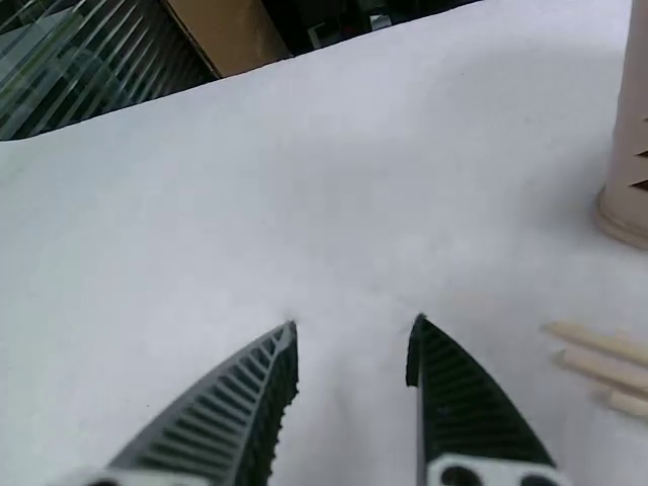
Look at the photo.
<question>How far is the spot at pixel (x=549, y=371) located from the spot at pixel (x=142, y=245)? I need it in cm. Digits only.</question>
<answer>25.8</answer>
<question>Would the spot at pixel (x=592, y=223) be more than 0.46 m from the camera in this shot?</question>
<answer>No.</answer>
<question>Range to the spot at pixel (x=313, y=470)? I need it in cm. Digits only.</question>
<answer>18.3</answer>
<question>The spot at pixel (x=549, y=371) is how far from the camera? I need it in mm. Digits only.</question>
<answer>171</answer>
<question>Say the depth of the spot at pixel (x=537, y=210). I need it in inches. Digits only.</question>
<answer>8.4</answer>
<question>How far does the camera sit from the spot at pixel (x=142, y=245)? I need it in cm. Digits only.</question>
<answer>31.5</answer>
